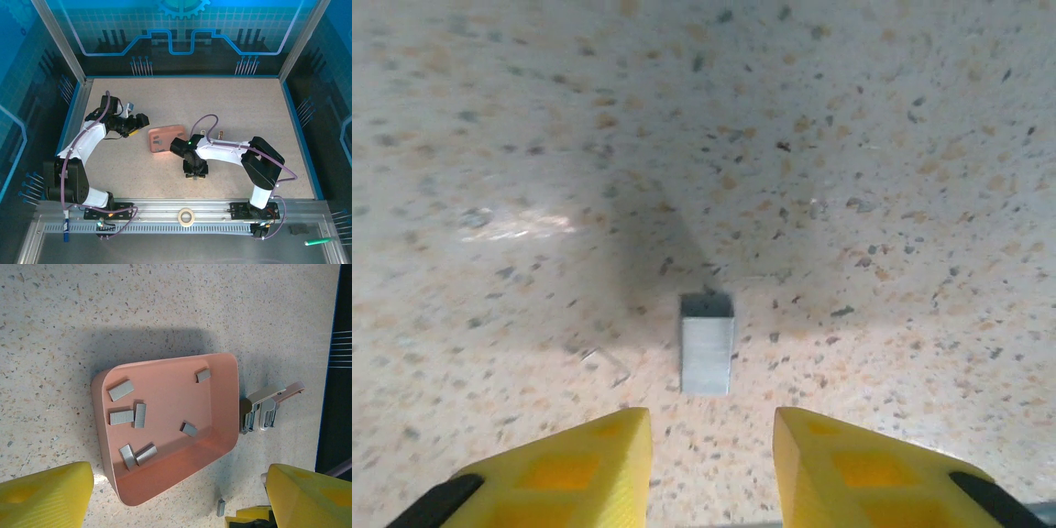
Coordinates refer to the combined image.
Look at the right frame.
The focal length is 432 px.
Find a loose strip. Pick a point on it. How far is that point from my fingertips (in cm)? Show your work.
Where the fingertips would meet: pixel (711, 428), depth ≈ 9.3 cm
Loose strip: pixel (707, 343), depth ≈ 10.6 cm
Ahead = object depth - fingertip depth = 10.6 - 9.3 = 1.3 cm
Right of the fingertips ≈ -0.1 cm
Down from the fingertips ≈ -1.6 cm
Straight-line distance = √(ahead² + right² + down²) = √(1.3² + (-0.1)² + (-1.6)²) = 2.1 cm
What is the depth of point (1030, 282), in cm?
10.4
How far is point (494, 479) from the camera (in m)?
0.062
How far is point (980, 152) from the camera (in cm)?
8.6
